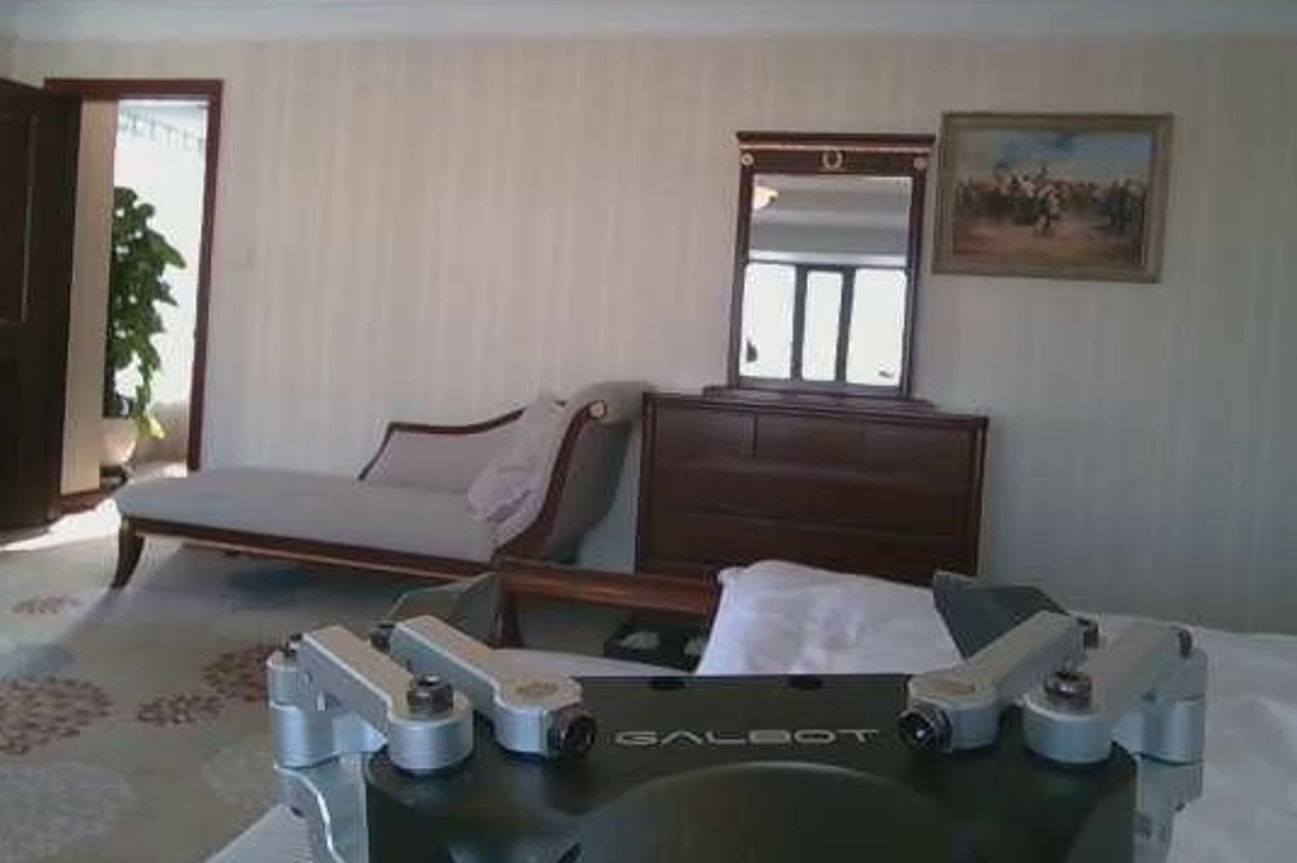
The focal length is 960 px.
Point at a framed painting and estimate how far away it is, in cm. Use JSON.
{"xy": [1041, 192], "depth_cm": 352.8}
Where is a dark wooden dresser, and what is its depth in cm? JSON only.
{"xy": [842, 483], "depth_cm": 322.4}
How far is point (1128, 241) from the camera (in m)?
3.470
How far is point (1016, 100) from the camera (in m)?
3.552
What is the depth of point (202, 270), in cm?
420.8
